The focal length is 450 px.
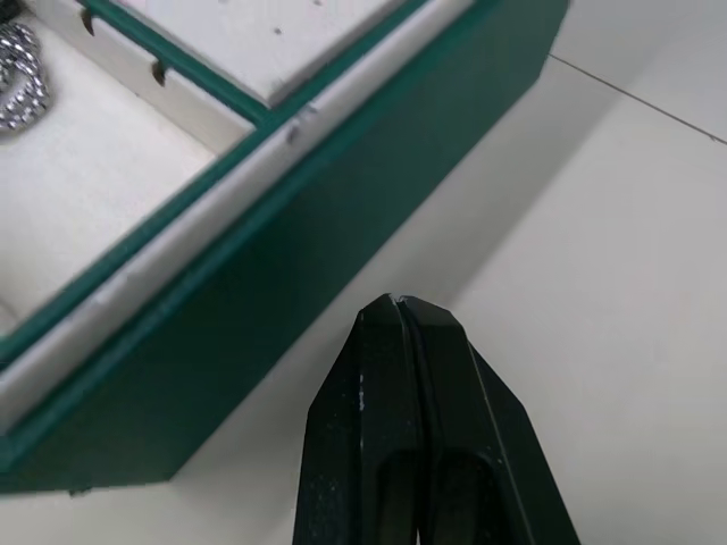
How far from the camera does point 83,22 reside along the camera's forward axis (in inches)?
3.95

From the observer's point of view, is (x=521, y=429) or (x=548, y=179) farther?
(x=548, y=179)

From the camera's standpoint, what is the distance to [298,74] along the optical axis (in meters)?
0.07

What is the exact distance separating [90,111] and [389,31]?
4.14 inches

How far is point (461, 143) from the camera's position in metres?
0.13

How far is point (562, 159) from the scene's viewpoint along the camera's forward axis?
0.450 ft

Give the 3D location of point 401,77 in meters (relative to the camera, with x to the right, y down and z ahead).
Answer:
(0.007, -0.036, 0.081)

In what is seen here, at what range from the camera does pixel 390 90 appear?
3.14 inches

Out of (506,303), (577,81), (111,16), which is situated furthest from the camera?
(577,81)

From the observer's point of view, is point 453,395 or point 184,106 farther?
point 184,106

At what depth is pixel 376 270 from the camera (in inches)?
4.80

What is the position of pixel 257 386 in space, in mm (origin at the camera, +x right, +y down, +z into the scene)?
(-26, 29, 111)

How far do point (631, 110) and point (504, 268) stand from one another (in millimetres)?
76

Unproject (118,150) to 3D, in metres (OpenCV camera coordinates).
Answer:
(-0.071, -0.036, 0.127)

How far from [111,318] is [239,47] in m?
0.05

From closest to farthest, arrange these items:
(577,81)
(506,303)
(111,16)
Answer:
(111,16), (506,303), (577,81)

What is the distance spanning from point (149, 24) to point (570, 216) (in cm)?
11.6

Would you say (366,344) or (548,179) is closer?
(366,344)

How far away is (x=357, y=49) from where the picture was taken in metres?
0.07

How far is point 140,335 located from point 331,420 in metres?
0.03

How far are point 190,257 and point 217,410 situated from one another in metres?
0.05

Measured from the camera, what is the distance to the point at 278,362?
0.11m

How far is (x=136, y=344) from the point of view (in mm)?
63
